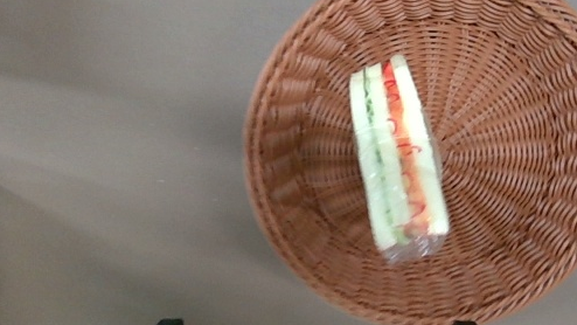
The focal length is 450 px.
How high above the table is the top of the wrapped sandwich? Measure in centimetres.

13.0 cm.

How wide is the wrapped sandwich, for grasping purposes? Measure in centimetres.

5.3 cm.

